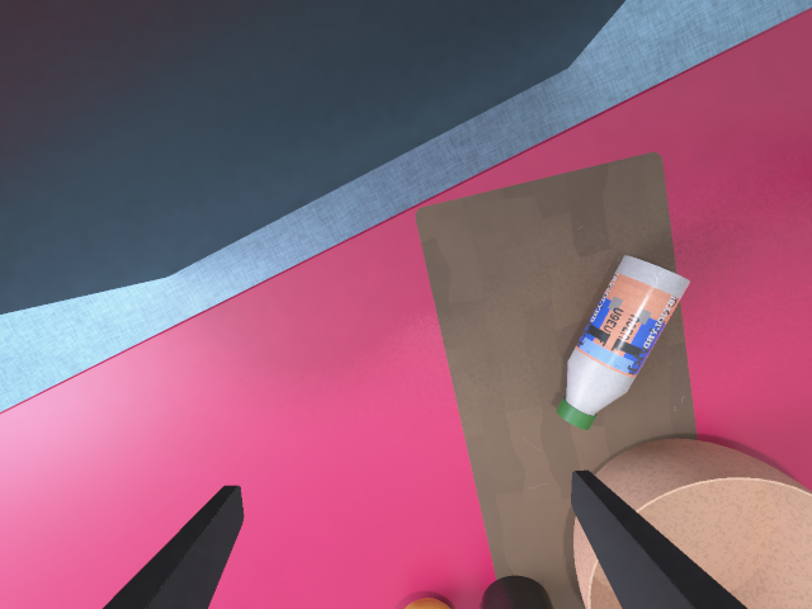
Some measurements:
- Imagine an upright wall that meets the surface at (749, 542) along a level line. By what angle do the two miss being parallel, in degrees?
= 90
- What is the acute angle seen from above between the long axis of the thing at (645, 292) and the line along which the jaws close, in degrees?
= 65
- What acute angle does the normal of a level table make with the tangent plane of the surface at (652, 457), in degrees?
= 10
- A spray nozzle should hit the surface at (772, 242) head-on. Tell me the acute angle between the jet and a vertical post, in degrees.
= 0
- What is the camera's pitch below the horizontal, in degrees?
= 78
